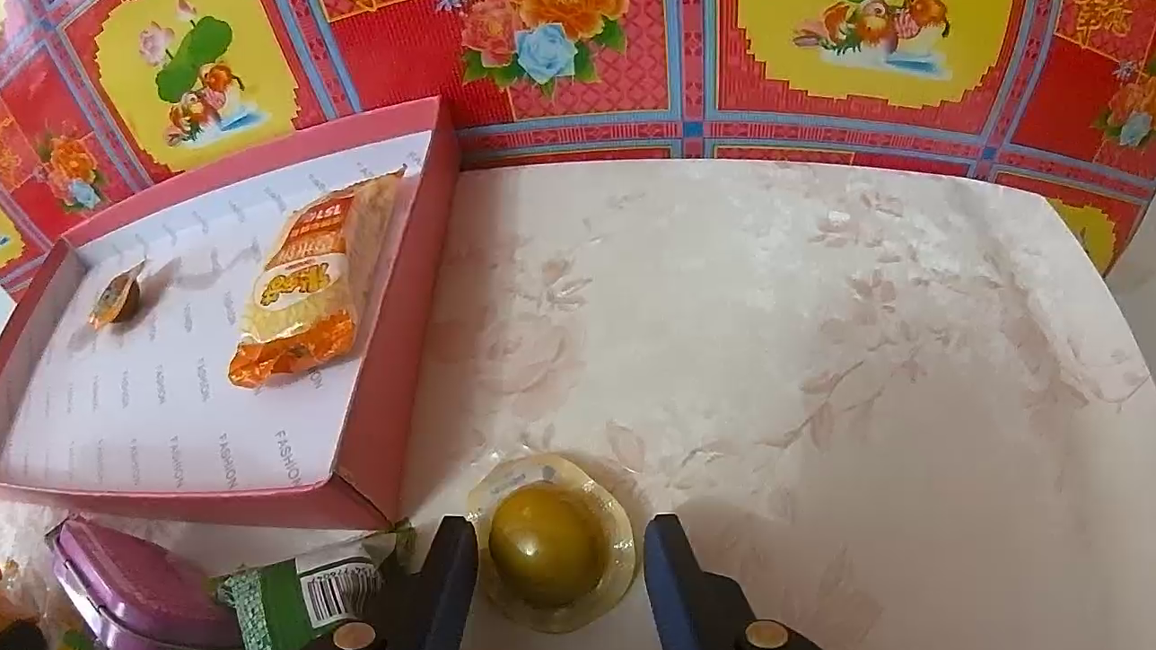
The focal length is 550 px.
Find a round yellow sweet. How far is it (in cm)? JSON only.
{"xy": [547, 554], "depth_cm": 11.6}
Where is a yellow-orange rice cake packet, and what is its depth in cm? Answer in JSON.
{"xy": [308, 299], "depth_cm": 15.6}
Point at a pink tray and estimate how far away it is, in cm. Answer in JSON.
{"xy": [128, 420], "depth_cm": 17.5}
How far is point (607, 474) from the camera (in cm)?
14.0
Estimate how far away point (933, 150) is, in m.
0.189
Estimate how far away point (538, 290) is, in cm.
17.9
